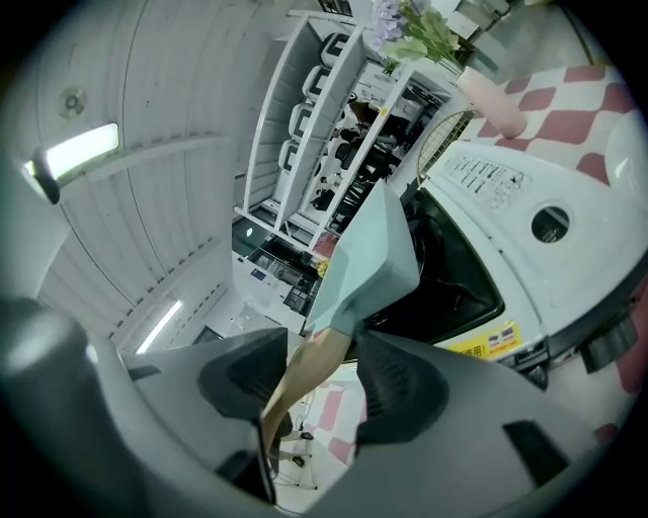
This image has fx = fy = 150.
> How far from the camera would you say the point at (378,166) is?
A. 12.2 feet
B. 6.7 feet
B
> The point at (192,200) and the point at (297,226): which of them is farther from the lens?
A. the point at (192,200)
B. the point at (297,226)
B
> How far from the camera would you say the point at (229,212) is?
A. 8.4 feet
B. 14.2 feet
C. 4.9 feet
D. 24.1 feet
A
